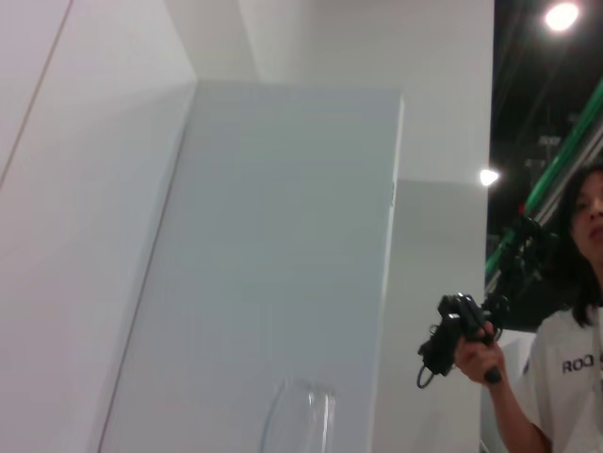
The person near (575, 312) appears at a camera distance of 116.5 cm.
The range from the camera to pixel (461, 396) is 173.4 cm.
Pixel (144, 427) lies at roughly 79.7 cm from the camera.
From where the picture was taken, pixel (502, 216) is about 594.2 cm away.
